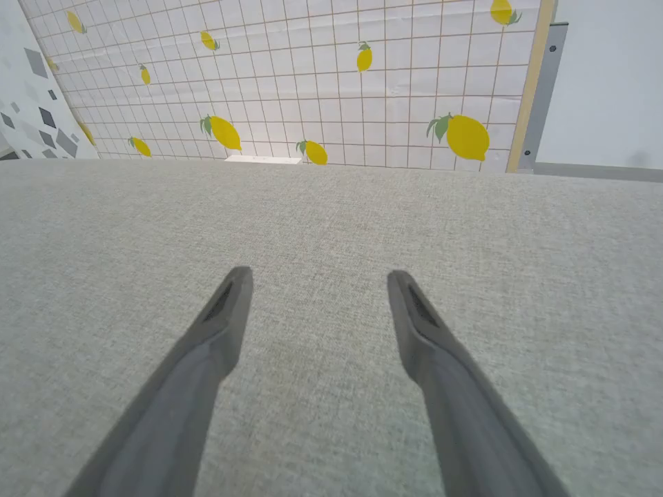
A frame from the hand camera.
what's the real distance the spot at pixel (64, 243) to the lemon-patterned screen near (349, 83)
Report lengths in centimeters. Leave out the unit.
59.6
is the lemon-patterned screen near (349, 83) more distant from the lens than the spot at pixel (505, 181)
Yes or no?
yes
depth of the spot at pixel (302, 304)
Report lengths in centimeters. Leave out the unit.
15.1
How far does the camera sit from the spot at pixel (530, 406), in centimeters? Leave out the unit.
11.1
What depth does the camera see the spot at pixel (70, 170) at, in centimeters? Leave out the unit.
34.1
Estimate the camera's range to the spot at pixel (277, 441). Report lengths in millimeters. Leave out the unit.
105
